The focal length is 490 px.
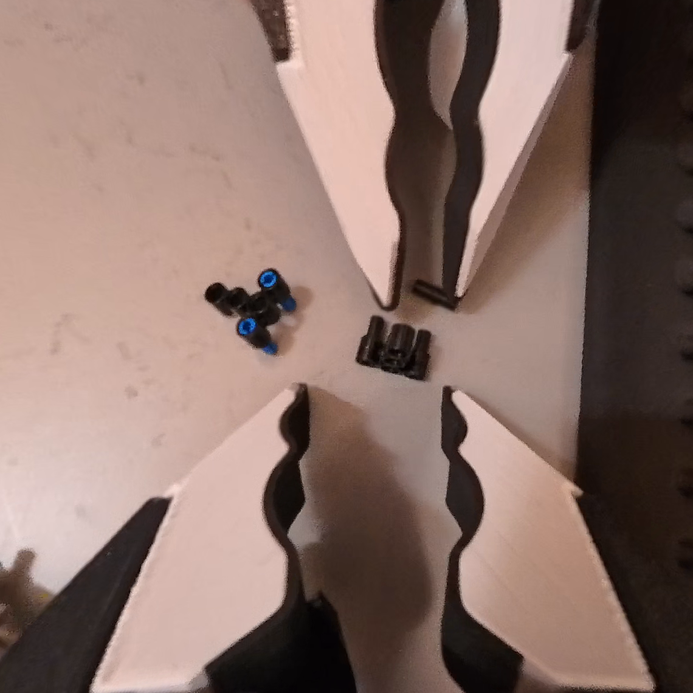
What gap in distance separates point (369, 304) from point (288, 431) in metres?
0.07

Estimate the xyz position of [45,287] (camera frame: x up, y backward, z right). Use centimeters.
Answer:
(1.5, -16.6, -9.2)

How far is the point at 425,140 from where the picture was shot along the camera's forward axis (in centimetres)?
19.2

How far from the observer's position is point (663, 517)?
0.13 meters

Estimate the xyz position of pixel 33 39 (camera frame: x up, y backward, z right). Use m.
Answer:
(0.097, -0.195, -0.102)

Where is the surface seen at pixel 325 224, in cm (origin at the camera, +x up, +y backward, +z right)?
(3.8, -17.9, -0.6)

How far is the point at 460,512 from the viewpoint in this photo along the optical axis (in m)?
0.10

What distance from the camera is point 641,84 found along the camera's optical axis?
0.602ft

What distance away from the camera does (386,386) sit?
161 mm

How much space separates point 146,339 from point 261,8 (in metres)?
0.09

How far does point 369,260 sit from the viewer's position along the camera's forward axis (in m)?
0.14

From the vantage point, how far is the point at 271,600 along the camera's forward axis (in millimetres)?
67

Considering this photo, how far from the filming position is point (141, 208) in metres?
0.18

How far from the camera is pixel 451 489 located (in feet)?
0.35
